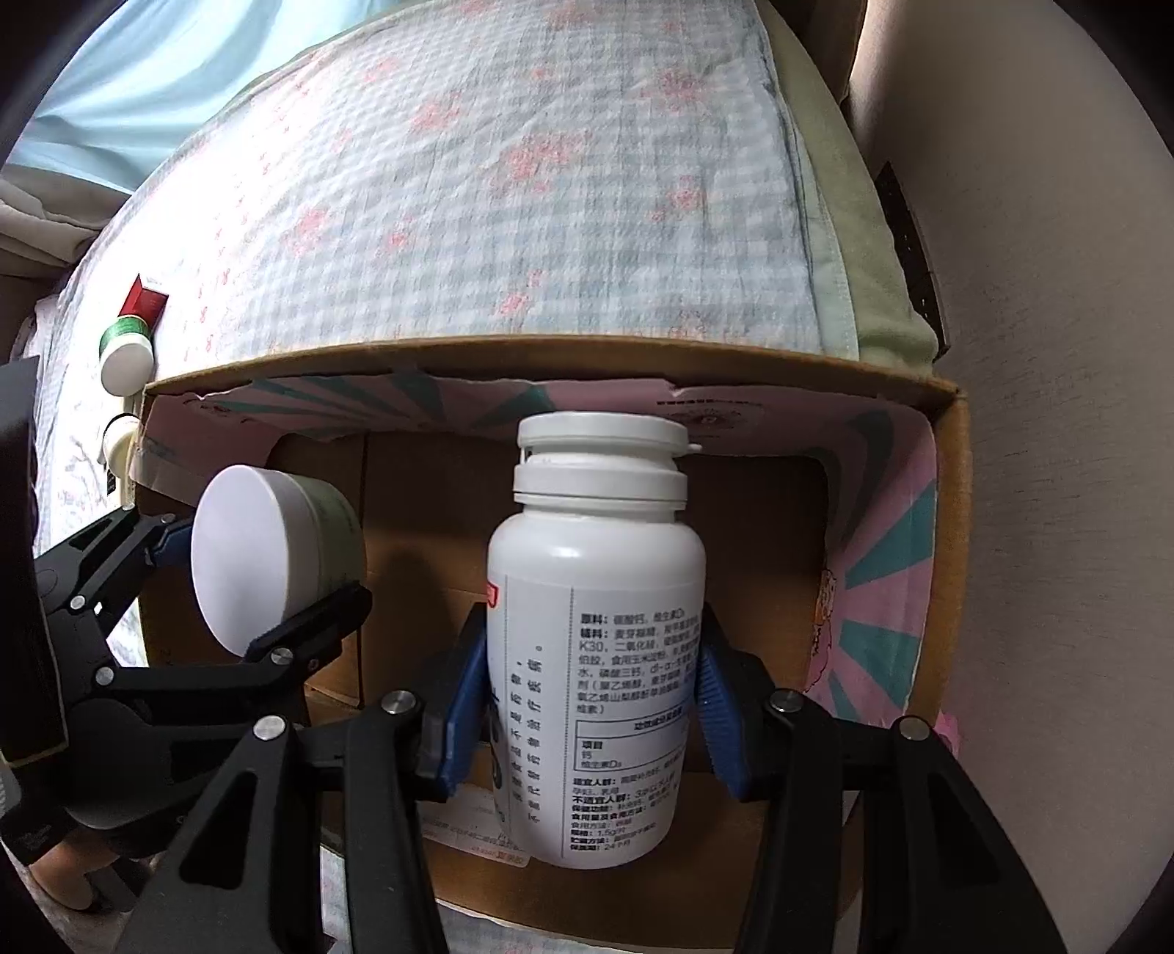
Question: How do I get the box located at (947, 551) to the location of the white pill bottle located at (595, 639)? Answer in camera directions: left/right, up/down, forward/back.
1: left 3.1 inches, down 0.6 inches, forward 0.3 inches
2: right 3.1 inches, down 0.6 inches, forward 0.3 inches
Answer: 1

Question: is a 0.8 inches opening between the fingers too small for the white pill bottle located at (595, 639)?
1: Yes
2: No
Answer: 1

